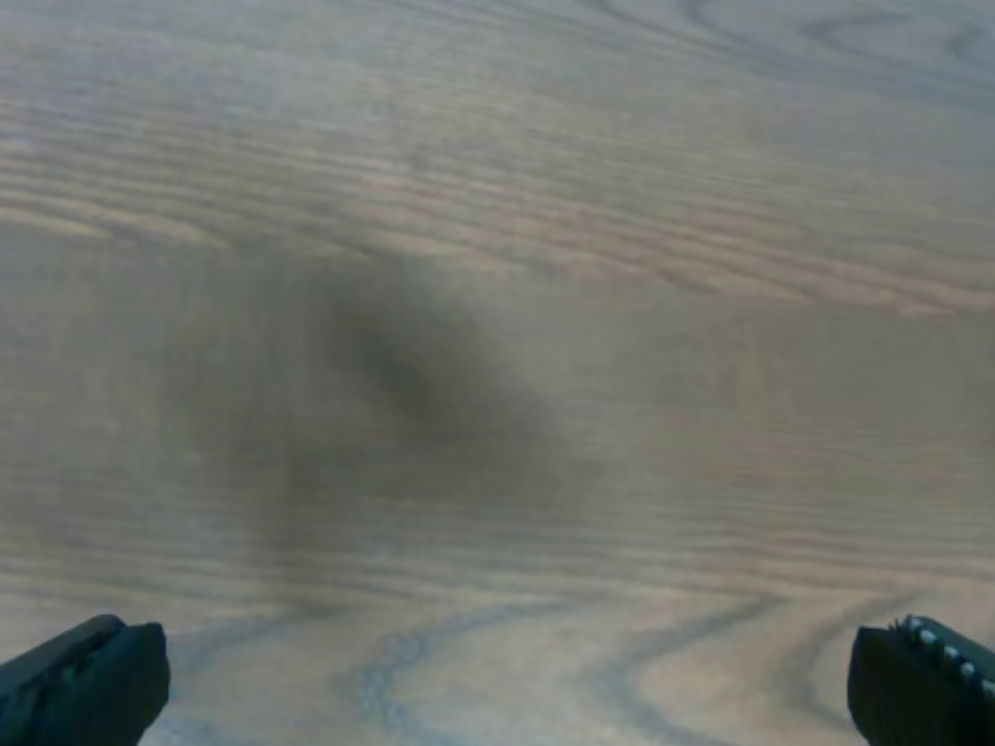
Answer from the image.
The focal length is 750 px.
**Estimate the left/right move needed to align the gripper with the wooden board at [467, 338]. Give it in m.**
Left: 0.025m.

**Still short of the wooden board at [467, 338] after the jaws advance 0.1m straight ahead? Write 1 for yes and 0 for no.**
1

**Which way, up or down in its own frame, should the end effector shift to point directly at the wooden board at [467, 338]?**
Down.

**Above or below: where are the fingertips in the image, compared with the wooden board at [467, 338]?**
Below.

